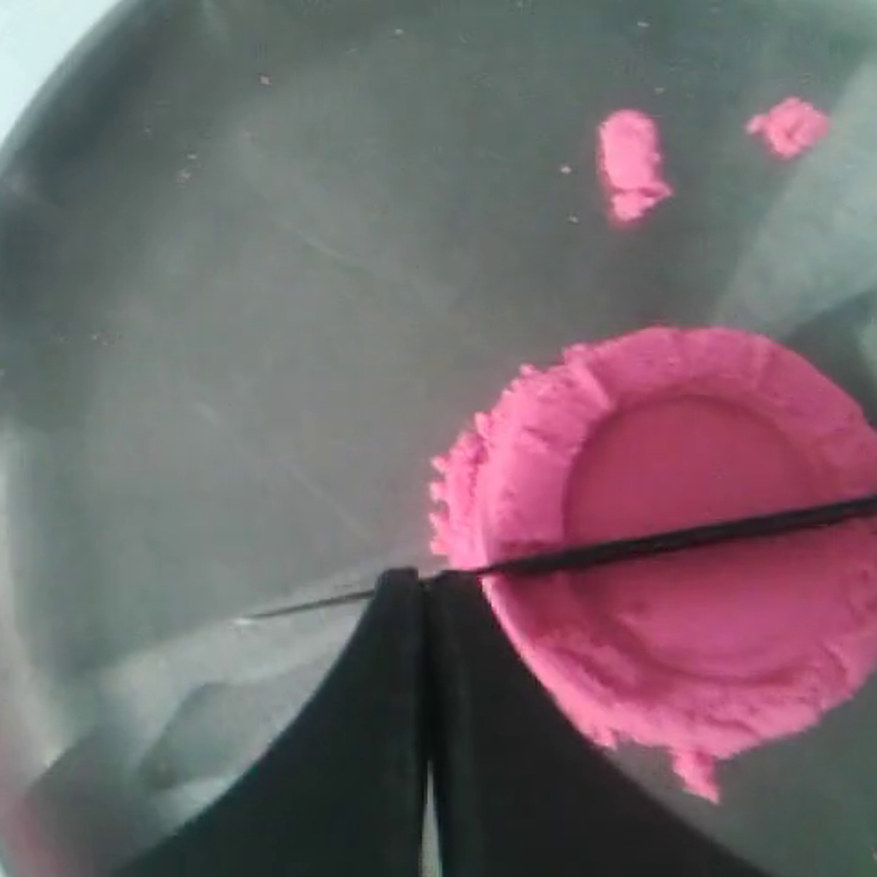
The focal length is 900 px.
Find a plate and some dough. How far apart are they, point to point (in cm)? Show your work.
Plate: at (201, 366), depth ≈ 17.5 cm
Dough: at (693, 623), depth ≈ 14.6 cm
Difference in the image plane ≈ 9.6 cm
Depth difference = 17.5 - 14.6 = 2.9 cm
Distance = sqrt(difference in the image plane^2 + depth difference^2) = sqrt(9.6^2 + 2.9^2) = 10.0 cm
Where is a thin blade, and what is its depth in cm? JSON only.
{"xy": [711, 530], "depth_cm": 14.6}
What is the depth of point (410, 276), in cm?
18.0
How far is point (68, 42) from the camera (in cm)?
20.1
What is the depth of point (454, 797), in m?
0.070
